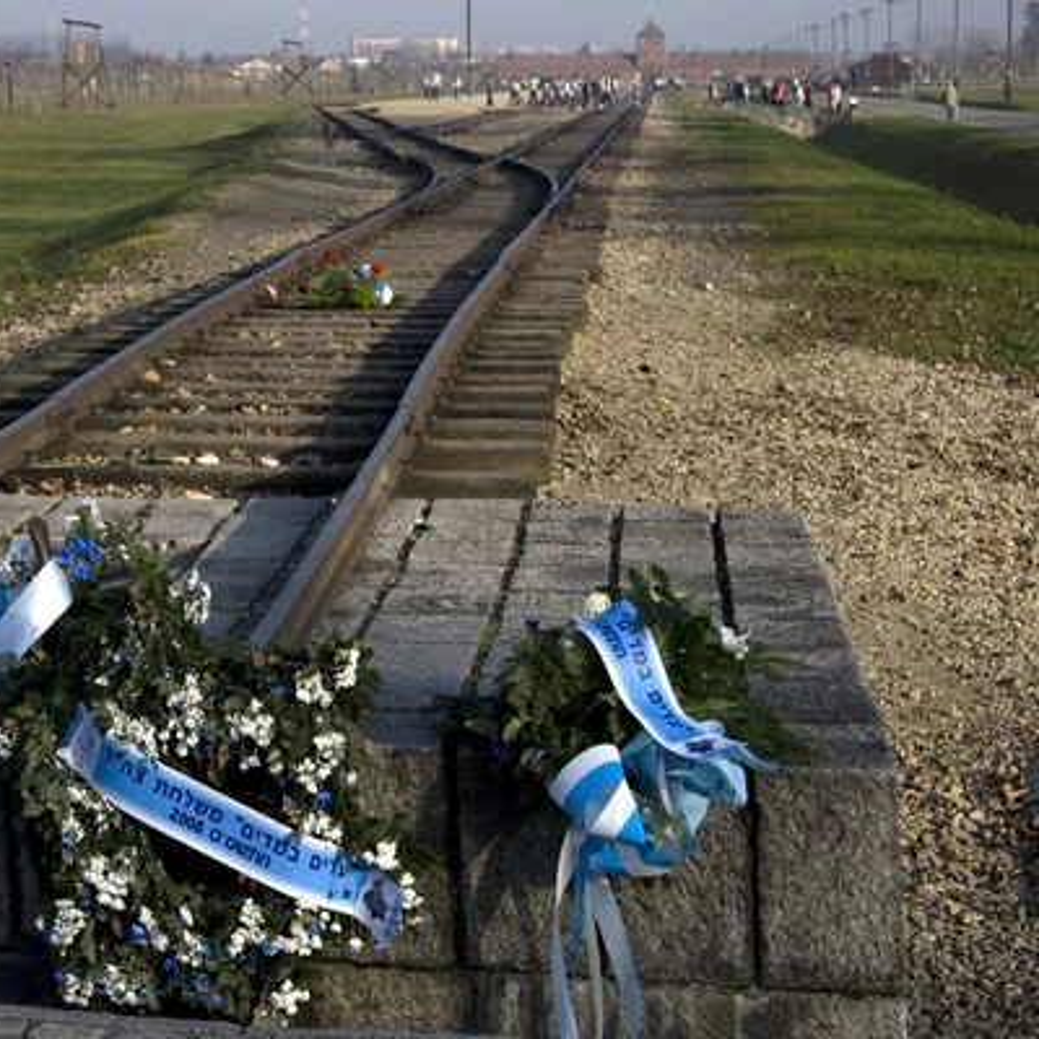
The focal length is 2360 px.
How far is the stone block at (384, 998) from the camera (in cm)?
450.4
